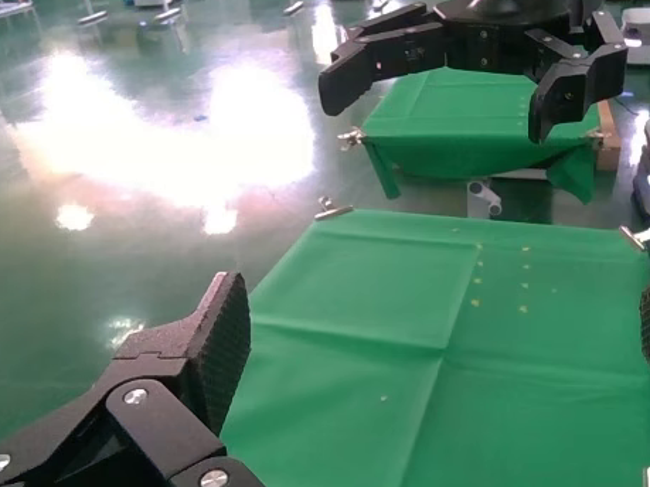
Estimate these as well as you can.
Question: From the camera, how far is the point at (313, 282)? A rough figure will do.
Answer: 94 centimeters.

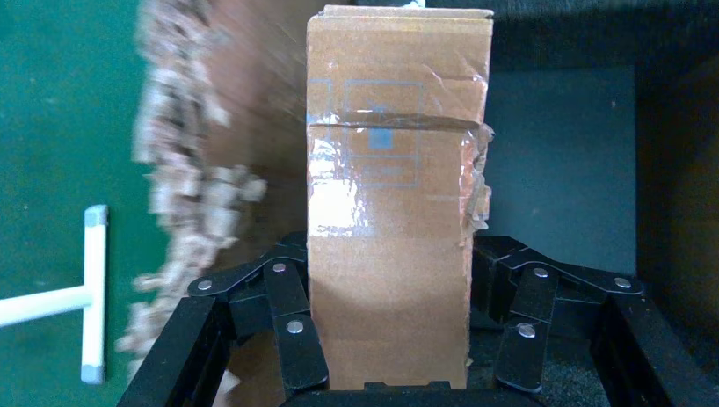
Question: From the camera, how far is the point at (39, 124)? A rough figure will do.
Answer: 37 centimeters.

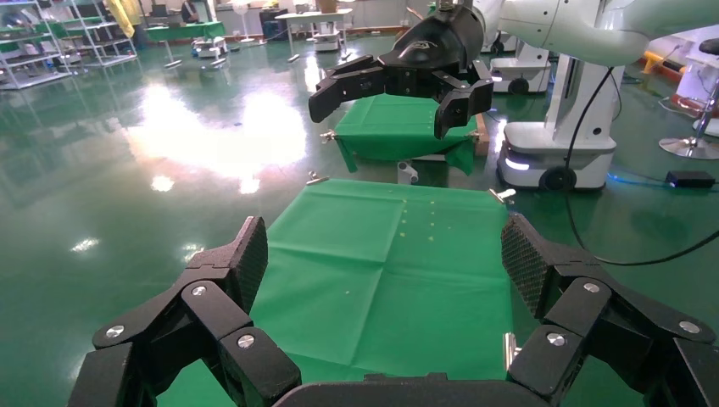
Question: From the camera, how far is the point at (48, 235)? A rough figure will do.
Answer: 200 centimeters.

